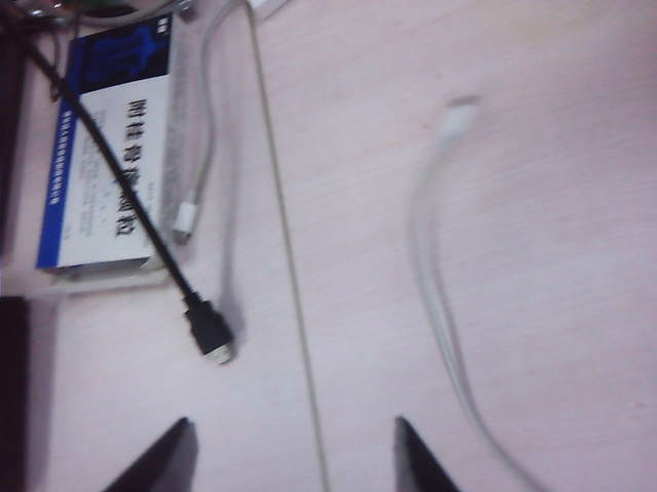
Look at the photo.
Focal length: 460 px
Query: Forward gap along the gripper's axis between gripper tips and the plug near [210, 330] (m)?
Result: 0.156
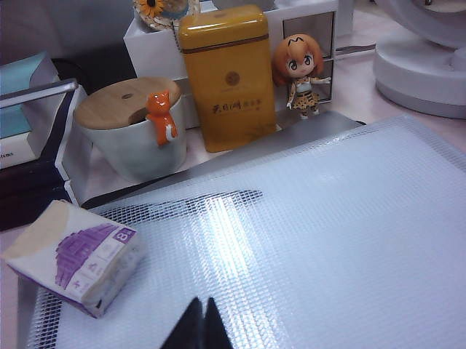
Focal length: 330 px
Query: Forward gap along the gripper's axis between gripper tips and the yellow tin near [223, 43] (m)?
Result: 0.273
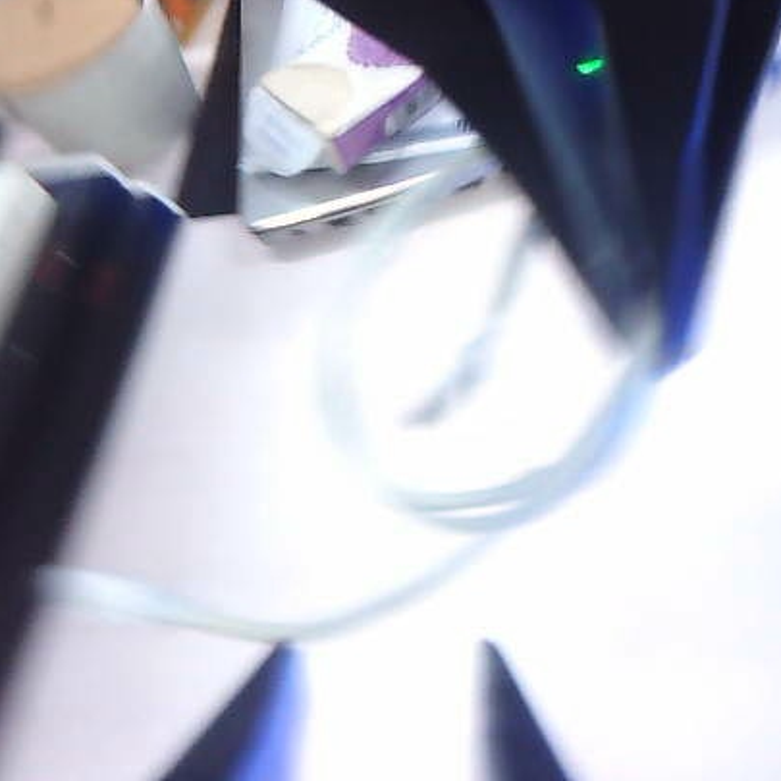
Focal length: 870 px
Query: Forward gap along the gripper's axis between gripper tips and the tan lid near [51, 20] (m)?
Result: 0.377
